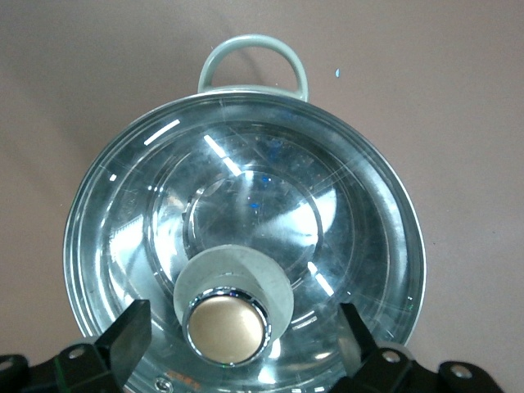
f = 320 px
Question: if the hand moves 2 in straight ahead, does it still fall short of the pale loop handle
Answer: yep

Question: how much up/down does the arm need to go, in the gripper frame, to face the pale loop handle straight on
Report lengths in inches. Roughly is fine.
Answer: up by 7 in

